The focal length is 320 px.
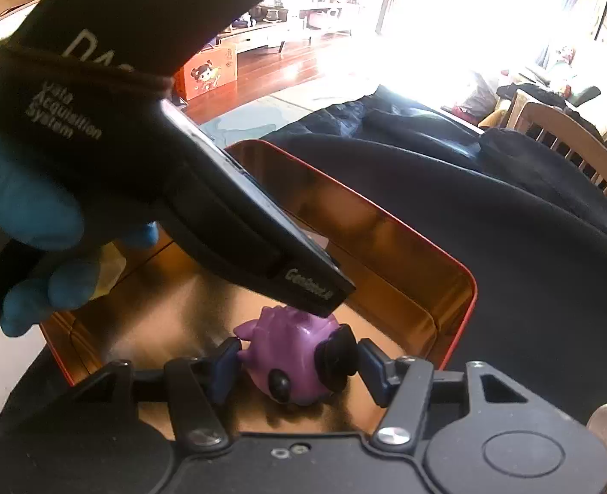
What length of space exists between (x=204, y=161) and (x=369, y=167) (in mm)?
234

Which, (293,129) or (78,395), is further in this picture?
(293,129)

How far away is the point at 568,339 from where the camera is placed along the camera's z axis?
0.683 feet

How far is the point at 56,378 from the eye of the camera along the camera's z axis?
0.14 m

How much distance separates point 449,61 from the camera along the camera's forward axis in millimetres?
2762

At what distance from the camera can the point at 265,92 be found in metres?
2.09

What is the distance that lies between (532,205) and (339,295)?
0.836 ft

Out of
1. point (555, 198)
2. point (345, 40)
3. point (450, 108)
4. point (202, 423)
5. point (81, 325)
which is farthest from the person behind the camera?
point (345, 40)

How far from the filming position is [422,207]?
0.27m

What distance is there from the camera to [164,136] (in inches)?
2.56

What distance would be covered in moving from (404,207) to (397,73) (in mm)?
3211

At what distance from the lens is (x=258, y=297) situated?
21.1 centimetres

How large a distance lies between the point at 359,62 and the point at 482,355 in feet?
11.04

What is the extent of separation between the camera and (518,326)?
0.699 feet

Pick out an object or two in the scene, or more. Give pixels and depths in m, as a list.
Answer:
- tin [458, 286]: 0.171 m
- spiky purple toy [295, 363]: 0.120 m

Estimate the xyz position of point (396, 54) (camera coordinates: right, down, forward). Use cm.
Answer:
(112.2, -235.2, 326.8)

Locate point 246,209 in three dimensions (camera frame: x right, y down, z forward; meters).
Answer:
(-0.014, -0.009, 0.078)

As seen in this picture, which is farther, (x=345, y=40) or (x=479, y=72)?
(x=345, y=40)
